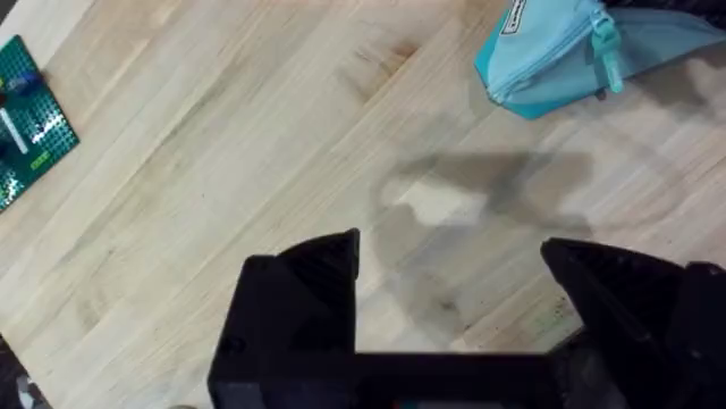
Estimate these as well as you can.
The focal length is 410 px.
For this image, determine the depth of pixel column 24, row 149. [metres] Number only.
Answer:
0.518
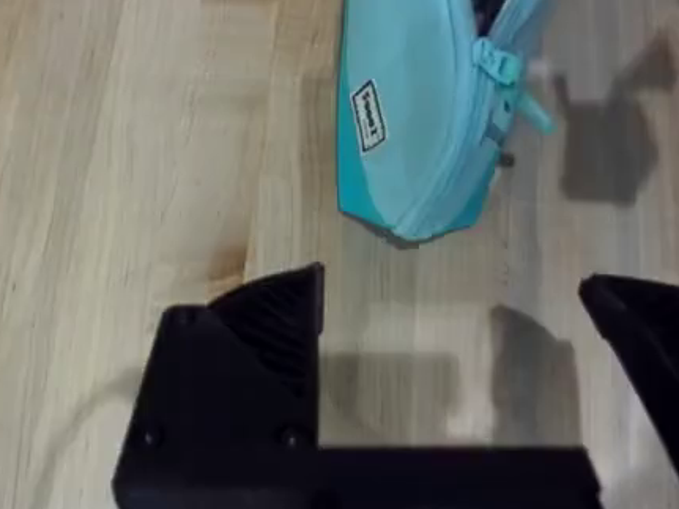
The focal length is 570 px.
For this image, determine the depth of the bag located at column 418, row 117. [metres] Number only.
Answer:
0.258
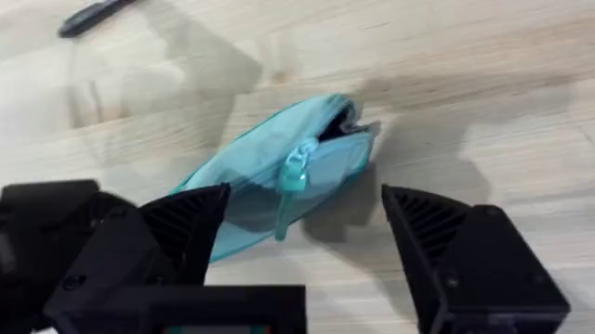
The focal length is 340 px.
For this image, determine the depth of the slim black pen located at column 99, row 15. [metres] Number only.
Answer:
0.343
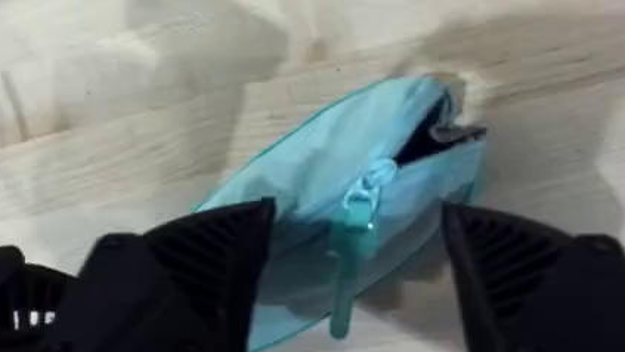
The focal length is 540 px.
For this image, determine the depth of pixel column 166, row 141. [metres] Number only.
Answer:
0.325
